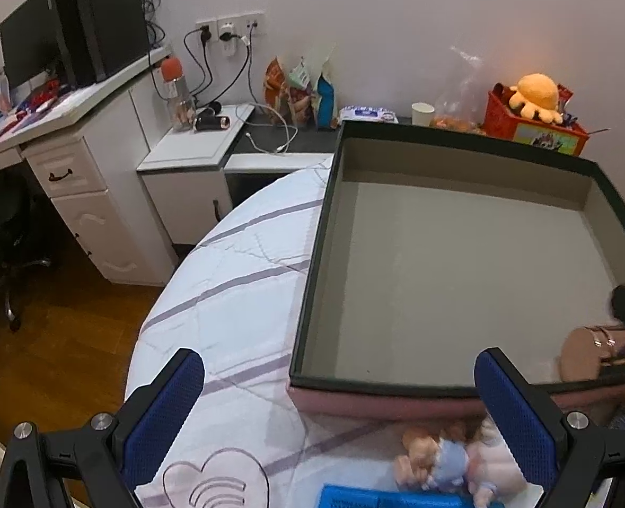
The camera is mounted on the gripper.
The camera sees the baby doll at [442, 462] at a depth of 13 cm.
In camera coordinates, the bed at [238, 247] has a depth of 27 cm.
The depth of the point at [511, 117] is 78 cm.
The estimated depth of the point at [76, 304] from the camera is 113 cm.
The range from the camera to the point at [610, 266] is 22 cm.
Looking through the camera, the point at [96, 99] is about 67 cm away.
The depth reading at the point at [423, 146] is 29 cm.
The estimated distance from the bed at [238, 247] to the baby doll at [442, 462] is 21 cm.
